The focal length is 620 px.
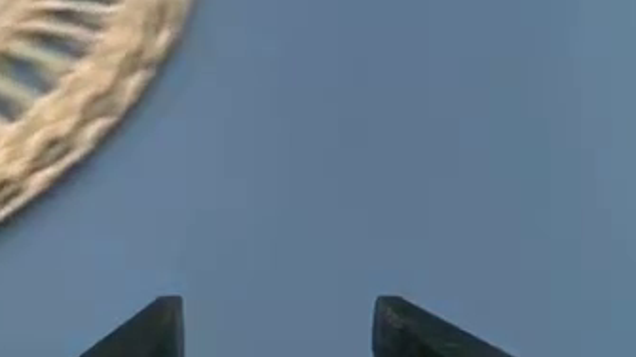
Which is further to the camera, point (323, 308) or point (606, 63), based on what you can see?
point (606, 63)

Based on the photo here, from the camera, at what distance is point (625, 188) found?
26.2 cm

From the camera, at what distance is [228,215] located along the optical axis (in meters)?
0.228

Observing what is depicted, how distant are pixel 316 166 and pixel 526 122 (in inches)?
3.64

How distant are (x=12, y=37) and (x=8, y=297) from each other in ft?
0.385

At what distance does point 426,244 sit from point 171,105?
11.4cm

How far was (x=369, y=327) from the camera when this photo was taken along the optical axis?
21.5 centimetres

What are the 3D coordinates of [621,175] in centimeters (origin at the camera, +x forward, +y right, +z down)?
(26.6, 11.9, 0.0)

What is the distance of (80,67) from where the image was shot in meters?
0.247

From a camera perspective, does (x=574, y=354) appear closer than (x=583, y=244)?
Yes

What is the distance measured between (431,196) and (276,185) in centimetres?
6.0

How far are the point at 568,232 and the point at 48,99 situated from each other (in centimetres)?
20.8

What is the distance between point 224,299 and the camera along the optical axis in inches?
8.30

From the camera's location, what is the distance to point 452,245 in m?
0.237

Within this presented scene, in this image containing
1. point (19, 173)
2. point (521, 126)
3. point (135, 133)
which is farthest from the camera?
point (521, 126)

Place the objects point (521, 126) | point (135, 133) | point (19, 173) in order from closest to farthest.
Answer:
point (19, 173), point (135, 133), point (521, 126)

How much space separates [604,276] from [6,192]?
221 mm

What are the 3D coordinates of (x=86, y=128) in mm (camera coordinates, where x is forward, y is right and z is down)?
(231, -90, -20)

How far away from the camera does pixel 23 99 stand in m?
0.234

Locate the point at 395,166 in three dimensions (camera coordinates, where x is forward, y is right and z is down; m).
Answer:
(0.251, 0.029, -0.004)

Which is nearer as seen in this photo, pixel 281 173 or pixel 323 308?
pixel 323 308

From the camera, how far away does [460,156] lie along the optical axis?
0.849 feet

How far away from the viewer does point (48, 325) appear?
0.638ft
